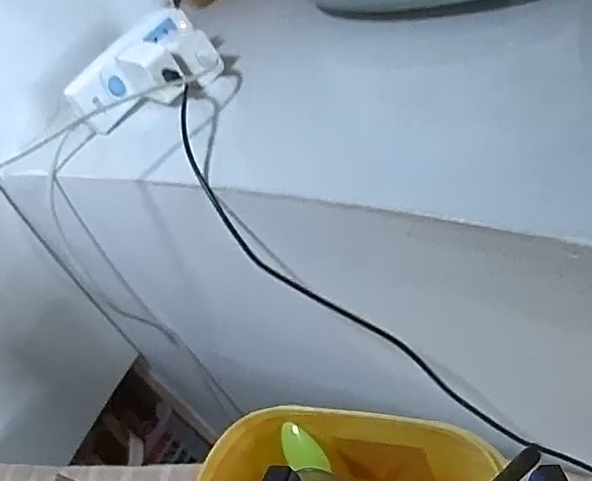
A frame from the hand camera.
point (x=33, y=142) to the tub at (x=223, y=467) dist (millimeters) = 420
distance from the power strip at (x=146, y=68) to point (x=268, y=88) (millimeters) = 96
point (x=33, y=142) observed depth (millimeters) = 523
distance from camera to the power strip at (x=146, y=68) (millimeters) = 398
distance camera to the tub at (x=223, y=467) (millimeters) = 246
point (x=22, y=185) compared to point (x=268, y=88), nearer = point (x=268, y=88)
